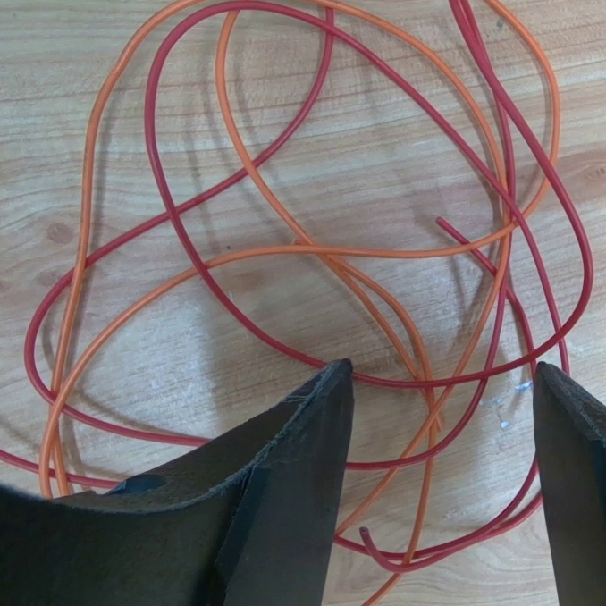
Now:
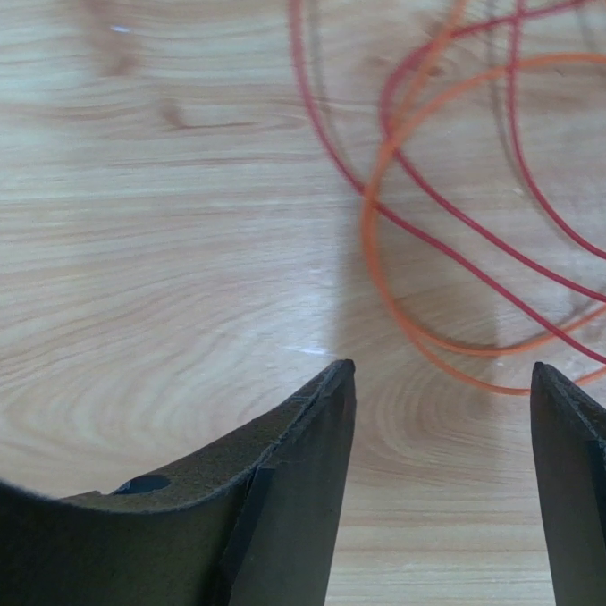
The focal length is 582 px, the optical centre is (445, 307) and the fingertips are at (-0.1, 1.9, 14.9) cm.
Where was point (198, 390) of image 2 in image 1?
out of view
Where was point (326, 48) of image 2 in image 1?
out of view
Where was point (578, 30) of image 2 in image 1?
[242, 198]
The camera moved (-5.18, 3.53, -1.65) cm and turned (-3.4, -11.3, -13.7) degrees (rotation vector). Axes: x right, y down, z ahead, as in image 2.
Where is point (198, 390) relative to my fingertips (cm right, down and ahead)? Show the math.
Match in image 1: out of view, so can't triangulate
Depth by eye ≈ 17.8 cm
Right of the camera = (x − centre x) × depth / focal length = (198 − 445) × 17.8 / 582 = -7.6 cm
Down from the camera = (y − centre y) × depth / focal length = (390 − 307) × 17.8 / 582 = 2.5 cm
From the fingertips = (right, down, depth) − fingertips = (-7.6, 2.5, 17.8) − (-0.1, 1.9, 14.9) = (-7.5, 0.6, 2.9) cm
Is that point where the fingertips would close? no
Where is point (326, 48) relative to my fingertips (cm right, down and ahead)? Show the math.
Match in image 1: out of view, so can't triangulate
Depth by eye ≈ 16.3 cm
Right of the camera = (x − centre x) × depth / focal length = (326 − 445) × 16.3 / 582 = -3.3 cm
Down from the camera = (y − centre y) × depth / focal length = (48 − 307) × 16.3 / 582 = -7.3 cm
From the fingertips = (right, down, depth) − fingertips = (-3.3, -7.3, 16.3) − (-0.1, 1.9, 14.9) = (-3.2, -9.2, 1.4) cm
Is that point where the fingertips would close? no
